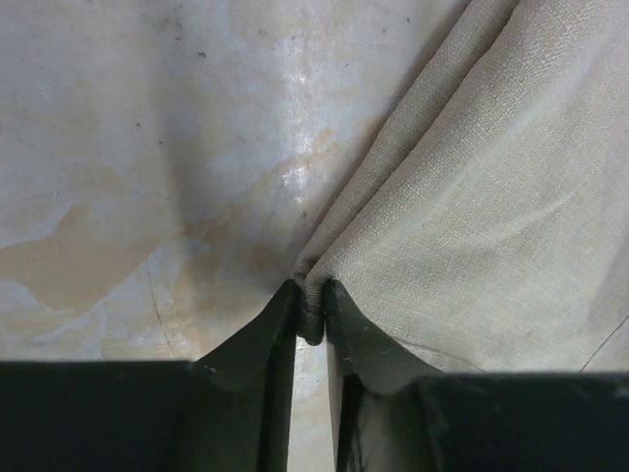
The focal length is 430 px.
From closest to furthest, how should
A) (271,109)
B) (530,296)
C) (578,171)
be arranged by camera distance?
(271,109) → (578,171) → (530,296)

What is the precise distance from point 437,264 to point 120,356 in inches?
4.83

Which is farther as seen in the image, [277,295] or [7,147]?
[277,295]

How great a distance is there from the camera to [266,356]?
0.268 ft

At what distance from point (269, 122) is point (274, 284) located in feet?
0.186

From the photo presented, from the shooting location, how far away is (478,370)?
8.98 inches

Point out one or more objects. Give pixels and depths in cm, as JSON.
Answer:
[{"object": "napkin", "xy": [516, 197], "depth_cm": 17.5}]

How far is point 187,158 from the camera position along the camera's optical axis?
0.373ft

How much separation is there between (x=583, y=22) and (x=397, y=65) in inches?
2.61

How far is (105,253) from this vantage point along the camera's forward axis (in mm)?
117

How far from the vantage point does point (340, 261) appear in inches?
5.78

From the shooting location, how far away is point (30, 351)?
0.122 meters

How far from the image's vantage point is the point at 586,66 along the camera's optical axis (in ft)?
0.502

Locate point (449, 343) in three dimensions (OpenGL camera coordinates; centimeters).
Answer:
(6.8, -5.4, -21.3)

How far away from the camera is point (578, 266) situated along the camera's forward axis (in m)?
0.227

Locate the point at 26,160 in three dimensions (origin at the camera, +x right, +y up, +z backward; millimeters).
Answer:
(-68, 18, -98)

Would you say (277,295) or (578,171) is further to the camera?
(578,171)
